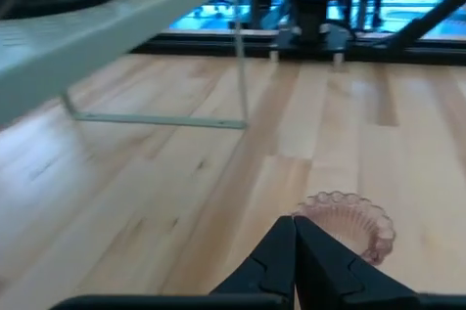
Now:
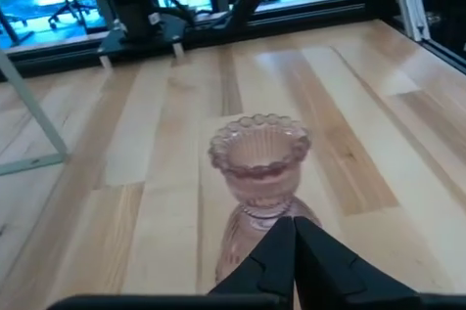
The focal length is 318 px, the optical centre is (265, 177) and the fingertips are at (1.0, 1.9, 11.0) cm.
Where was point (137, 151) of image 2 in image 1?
[304, 134]
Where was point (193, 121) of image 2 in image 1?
[352, 123]
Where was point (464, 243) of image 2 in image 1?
out of view
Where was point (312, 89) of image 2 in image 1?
out of view
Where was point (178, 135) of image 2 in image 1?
[339, 130]
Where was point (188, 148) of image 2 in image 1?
[348, 142]
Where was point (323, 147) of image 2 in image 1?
out of view
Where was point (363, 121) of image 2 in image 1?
out of view
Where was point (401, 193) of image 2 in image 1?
out of view
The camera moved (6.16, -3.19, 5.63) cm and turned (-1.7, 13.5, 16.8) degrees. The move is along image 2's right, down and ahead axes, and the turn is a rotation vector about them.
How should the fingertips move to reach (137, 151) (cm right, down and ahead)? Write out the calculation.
Same point in image 1: (304, 134)
Lens distortion: small
Without the rotation = (304, 134) rotated by (1.7, -13.5, -16.8) degrees = (214, 126)
Shift in x = 214 - 137 = 77 px
Pixels from centre = 214 - 265 = -51 px
Depth = (focal length * move right - pixels from centre * move ahead) / shift = (318 * 6.16 - (-51) * 5.63) / 77 = (1958.88 - (-287.13)) / 77 = 2246.01 / 77 = 29.2 cm
Right of the camera = (x - centre x) * depth / focal length = (137 - 265) * 29.2 / 318 = -11.8 cm
Down from the camera = (y - centre y) * depth / focal length = (151 - 177) * 29.2 / 318 = -2.4 cm
From the fingertips = (right, down, depth) - fingertips = (-11.8, -2.4, 29.2) - (1.0, 1.9, 11.0) = (-12.8, -4.3, 18.2) cm
Would the fingertips close on that exact spot? no
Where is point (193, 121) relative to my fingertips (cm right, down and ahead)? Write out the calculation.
Same point in image 1: (352, 123)
Lens distortion: small
Without the rotation = (352, 123) rotated by (1.7, -13.5, -16.8) degrees = (256, 103)
Shift in x = 256 - 193 = 63 px
Pixels from centre = 256 - 265 = -9 px
Depth = (focal length * move right - pixels from centre * move ahead) / shift = (318 * 6.16 - (-9) * 5.63) / 63 = (1958.88 - (-50.67)) / 63 = 2009.55 / 63 = 31.9 cm
Right of the camera = (x - centre x) * depth / focal length = (193 - 265) * 31.9 / 318 = -7.2 cm
Down from the camera = (y - centre y) * depth / focal length = (121 - 177) * 31.9 / 318 = -5.6 cm
From the fingertips = (right, down, depth) - fingertips = (-7.2, -5.6, 31.9) - (1.0, 1.9, 11.0) = (-8.2, -7.5, 20.9) cm
Would the fingertips close on that exact spot? no
